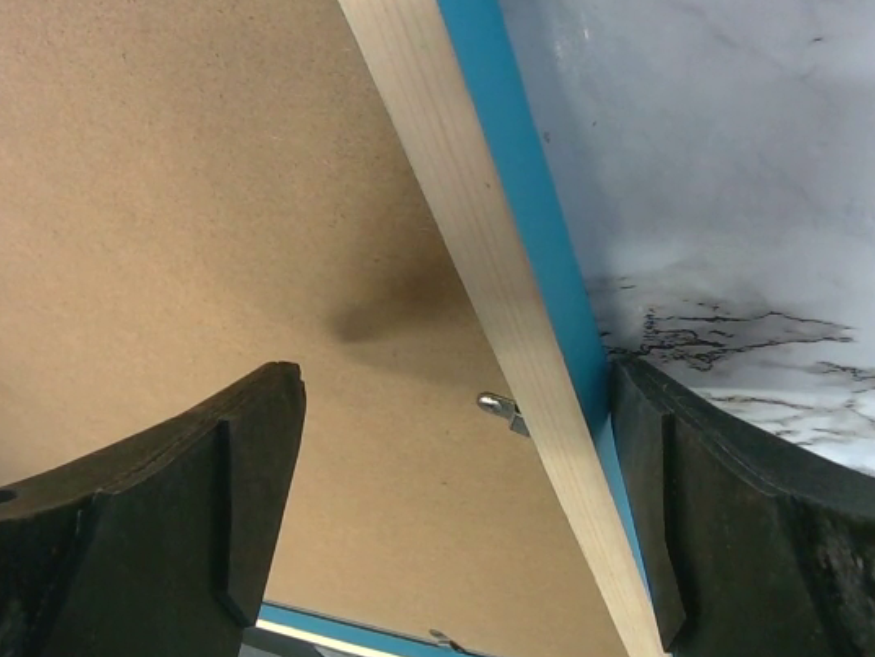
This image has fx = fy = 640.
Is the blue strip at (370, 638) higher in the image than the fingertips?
no
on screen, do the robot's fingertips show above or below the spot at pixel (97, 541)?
above
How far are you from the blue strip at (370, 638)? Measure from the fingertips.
23.5 centimetres
